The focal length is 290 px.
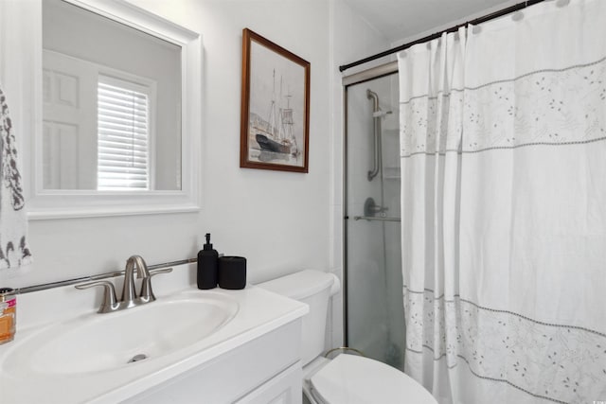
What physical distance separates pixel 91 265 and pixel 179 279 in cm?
26

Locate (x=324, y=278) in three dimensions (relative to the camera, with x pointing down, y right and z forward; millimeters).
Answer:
(353, 98, 1326)

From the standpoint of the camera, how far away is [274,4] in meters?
1.37

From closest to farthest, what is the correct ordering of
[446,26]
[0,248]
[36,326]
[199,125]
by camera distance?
[0,248]
[36,326]
[199,125]
[446,26]

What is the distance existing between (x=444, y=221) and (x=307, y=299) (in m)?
0.69

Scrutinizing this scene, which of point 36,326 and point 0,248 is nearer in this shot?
point 0,248

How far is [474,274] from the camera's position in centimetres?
122

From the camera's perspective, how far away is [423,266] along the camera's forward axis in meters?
1.36

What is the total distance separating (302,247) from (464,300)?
2.57ft

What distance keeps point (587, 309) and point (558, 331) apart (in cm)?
12

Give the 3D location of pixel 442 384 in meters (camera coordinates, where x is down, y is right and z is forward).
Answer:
(0.85, 0.65, 1.34)

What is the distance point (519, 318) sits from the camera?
44.4 inches

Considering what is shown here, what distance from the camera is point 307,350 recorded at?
1.22 meters

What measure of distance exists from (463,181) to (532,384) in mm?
824

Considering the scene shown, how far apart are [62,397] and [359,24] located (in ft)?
7.36

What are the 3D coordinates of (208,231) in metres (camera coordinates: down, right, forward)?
(0.11, -0.37, 1.12)

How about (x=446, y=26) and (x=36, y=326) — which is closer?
(x=36, y=326)

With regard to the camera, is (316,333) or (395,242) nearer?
(316,333)

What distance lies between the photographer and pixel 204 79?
1092 millimetres

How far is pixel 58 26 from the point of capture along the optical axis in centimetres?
79

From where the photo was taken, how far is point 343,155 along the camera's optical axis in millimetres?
1799

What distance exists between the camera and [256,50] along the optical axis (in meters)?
1.26

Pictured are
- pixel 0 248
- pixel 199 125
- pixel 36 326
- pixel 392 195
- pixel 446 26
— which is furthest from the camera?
pixel 446 26
